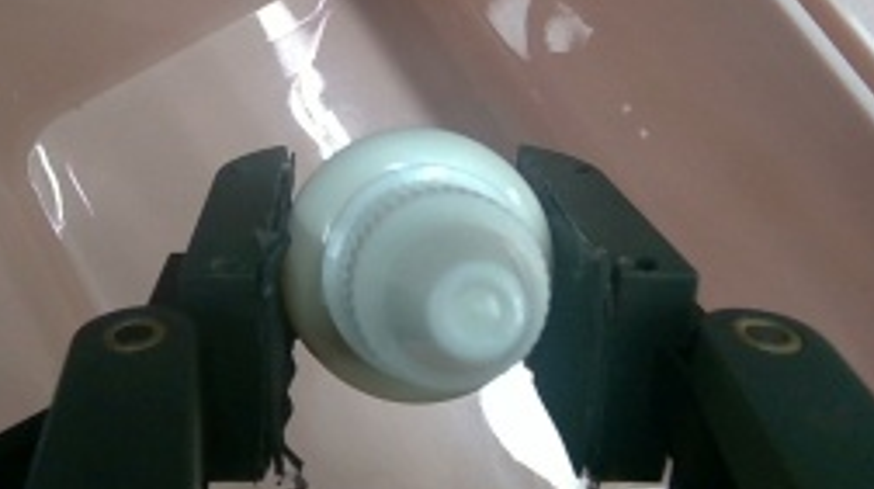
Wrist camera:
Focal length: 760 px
(1) What distance is the white bottle from the camera at?
a) 7 centimetres
b) 18 centimetres
c) 12 centimetres
d) 28 centimetres
Solution: a) 7 centimetres
(2) Measure the width of the white bottle from the image.
a) 3 centimetres
b) 6 centimetres
Solution: a) 3 centimetres
